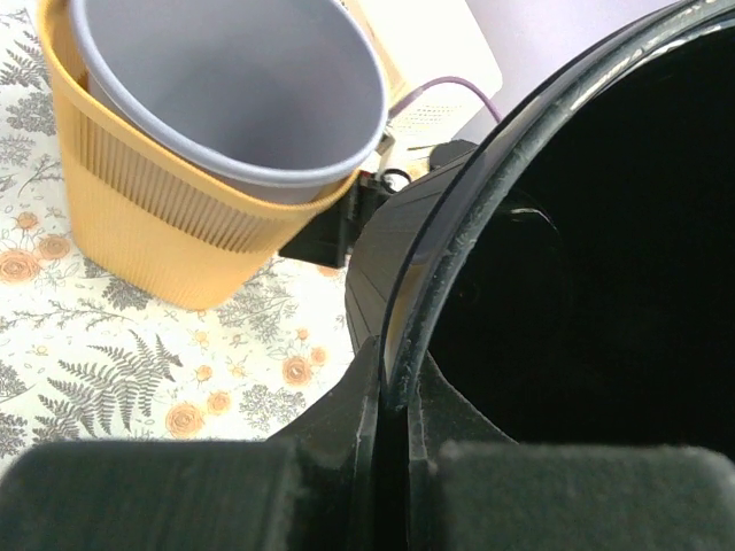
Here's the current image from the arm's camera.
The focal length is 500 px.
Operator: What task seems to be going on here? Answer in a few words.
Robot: Handling or stacking containers
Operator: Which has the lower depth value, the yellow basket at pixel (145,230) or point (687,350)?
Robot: Point (687,350), it seems.
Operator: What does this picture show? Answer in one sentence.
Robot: A gripper's dark fingers are at the rim of a large black round container, beside a grey container nested in a yellow one on a floral-patterned surface.
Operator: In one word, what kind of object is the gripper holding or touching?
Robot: Container
